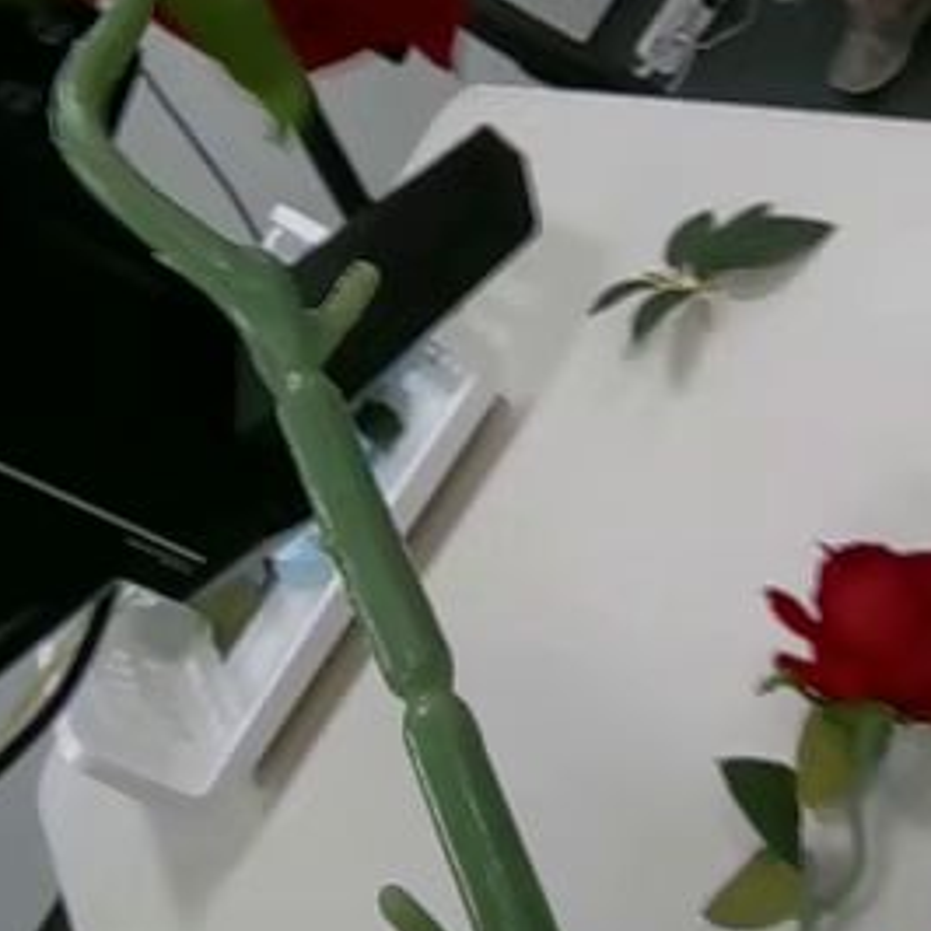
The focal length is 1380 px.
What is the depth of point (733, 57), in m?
2.444
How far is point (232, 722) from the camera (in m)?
0.949
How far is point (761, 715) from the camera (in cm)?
60.8
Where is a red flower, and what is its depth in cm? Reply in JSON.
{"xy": [915, 638], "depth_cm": 49.7}
